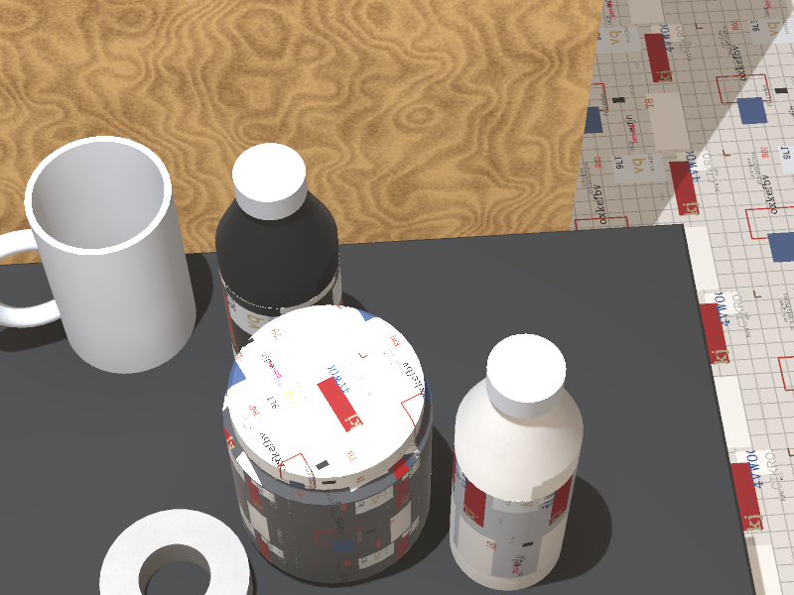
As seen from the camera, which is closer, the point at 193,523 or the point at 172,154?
the point at 193,523

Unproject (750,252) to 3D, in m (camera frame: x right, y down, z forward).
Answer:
(0.354, -0.045, 1.671)

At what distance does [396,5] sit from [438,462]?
430 millimetres

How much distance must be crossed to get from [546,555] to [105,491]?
8.21 inches

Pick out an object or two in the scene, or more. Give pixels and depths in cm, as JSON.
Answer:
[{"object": "jar", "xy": [330, 442], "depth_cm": 67.4}]

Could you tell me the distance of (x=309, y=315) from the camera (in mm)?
706

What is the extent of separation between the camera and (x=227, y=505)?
2.552 feet

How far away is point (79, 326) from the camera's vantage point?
787 mm

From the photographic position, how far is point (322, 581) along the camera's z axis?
0.750 m

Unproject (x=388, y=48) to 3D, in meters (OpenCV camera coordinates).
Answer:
(-0.006, -0.173, 1.156)

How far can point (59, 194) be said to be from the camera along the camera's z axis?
0.775m

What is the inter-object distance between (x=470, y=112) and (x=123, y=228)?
456 mm

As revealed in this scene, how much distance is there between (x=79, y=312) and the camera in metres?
0.774

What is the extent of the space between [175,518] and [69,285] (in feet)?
0.379

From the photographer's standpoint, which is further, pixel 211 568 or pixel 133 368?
pixel 133 368

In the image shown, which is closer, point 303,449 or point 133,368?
point 303,449

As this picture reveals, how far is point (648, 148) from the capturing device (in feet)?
5.711

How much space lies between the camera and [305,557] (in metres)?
0.730
